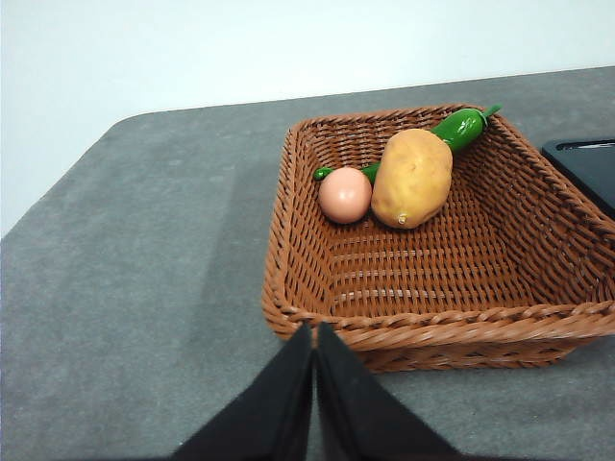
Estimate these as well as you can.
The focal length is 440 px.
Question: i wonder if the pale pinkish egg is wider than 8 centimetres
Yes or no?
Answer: no

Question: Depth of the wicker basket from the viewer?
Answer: 27.1 centimetres

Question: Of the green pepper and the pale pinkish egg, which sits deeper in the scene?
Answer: the green pepper

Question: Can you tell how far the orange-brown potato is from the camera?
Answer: 31.1 centimetres

